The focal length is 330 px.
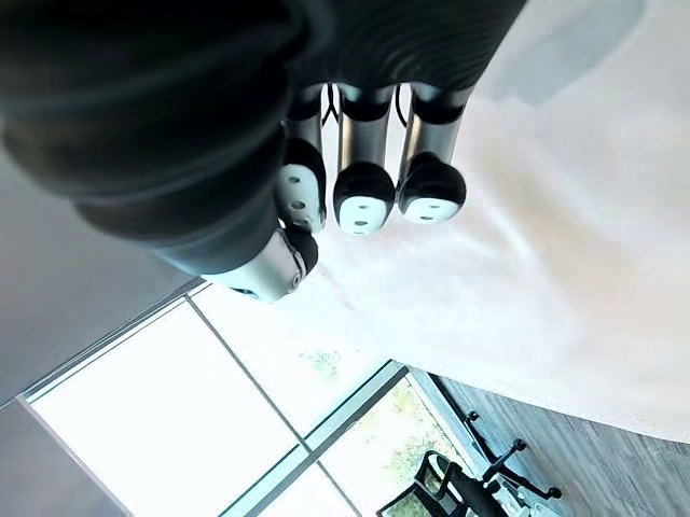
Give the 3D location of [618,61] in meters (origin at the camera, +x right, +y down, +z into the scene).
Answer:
(0.116, -0.086, 0.131)

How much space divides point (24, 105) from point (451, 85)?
3.22 inches

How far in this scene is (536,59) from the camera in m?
0.149

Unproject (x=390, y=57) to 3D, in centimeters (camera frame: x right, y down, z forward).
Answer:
(1.1, -4.4, 6.6)

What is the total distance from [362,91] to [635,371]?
0.269m

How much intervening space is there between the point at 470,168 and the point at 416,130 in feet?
0.412

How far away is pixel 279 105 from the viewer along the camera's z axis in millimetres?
58

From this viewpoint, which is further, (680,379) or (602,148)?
(680,379)

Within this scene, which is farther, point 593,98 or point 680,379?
point 680,379

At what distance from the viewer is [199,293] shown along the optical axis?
2.345m

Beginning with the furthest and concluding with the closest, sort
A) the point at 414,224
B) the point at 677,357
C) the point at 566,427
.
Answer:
the point at 566,427 → the point at 414,224 → the point at 677,357

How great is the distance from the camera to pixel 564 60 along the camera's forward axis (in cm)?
14.3

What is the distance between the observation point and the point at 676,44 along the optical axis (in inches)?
4.52

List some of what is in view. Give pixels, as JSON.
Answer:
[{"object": "large window", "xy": [270, 432]}]

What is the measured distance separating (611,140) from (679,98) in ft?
0.094

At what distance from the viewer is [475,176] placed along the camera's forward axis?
212mm

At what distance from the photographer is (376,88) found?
0.081 metres

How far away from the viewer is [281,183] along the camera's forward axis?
100 millimetres
